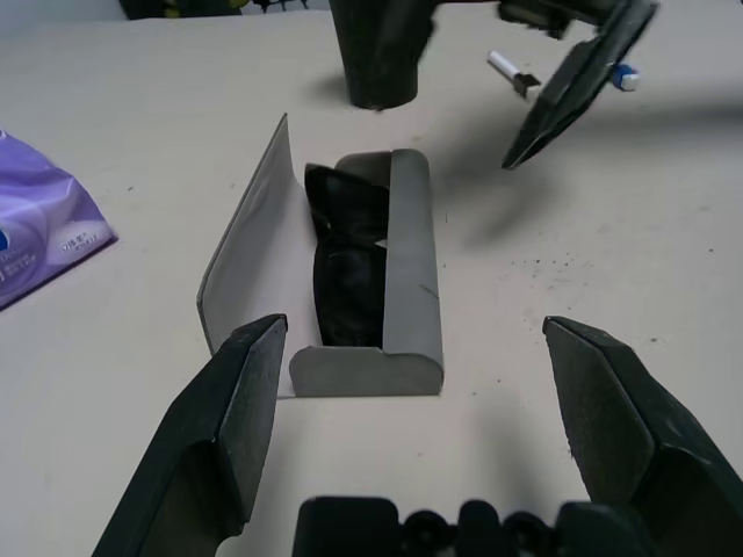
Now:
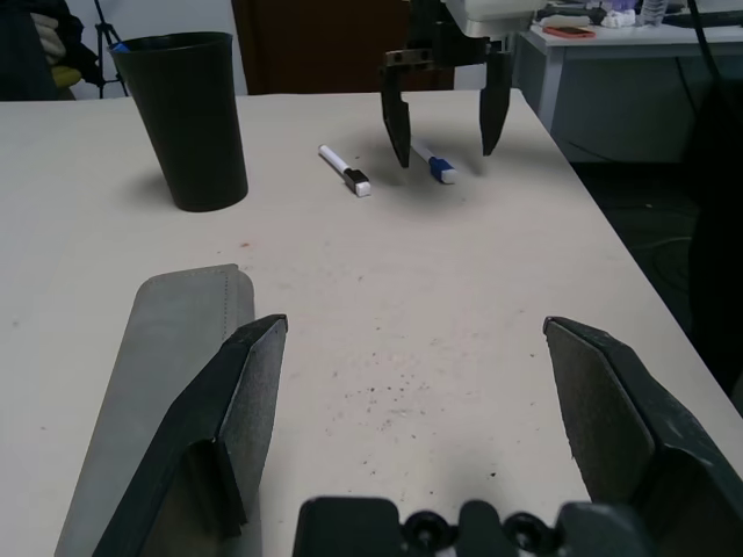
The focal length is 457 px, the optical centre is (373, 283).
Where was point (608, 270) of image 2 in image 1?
out of view
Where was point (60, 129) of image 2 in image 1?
[247, 39]
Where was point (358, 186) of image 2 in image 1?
[528, 89]
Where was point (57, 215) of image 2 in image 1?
[252, 109]
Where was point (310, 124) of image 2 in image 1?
[478, 31]
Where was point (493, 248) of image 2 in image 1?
[674, 155]
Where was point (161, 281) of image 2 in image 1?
[350, 156]
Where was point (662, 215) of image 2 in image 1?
out of view
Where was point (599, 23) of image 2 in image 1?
out of view
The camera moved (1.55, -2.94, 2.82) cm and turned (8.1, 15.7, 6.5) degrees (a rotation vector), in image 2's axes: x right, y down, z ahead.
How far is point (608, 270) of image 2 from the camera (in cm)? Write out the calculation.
Match in image 1: out of view, so can't triangulate
Depth ~ 26.3 cm
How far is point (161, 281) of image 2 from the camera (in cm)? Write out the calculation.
Match in image 1: (350, 156)
Lens distortion: small
Without the rotation = (350, 156) rotated by (-8.1, -15.7, -6.5) degrees = (211, 229)
Disparity in y = 229 - 281 = -52 px
Pixels from centre = 229 - 283 = -54 px
Depth = (focal length * move down - pixels from centre * move ahead) / disparity = (457 * (-2.94) - (-54) * 2.82) / (-52) = (-1343.58 - (-152.28)) / (-52) = -1191.3 / (-52) = 22.9 cm
